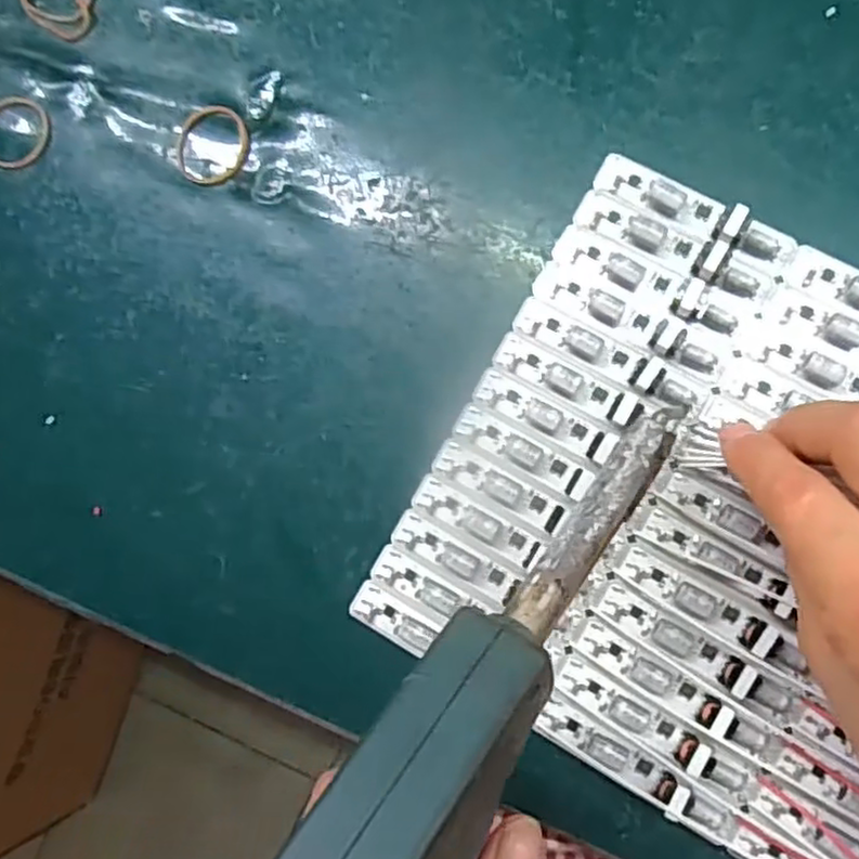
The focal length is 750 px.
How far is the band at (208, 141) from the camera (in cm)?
29.5
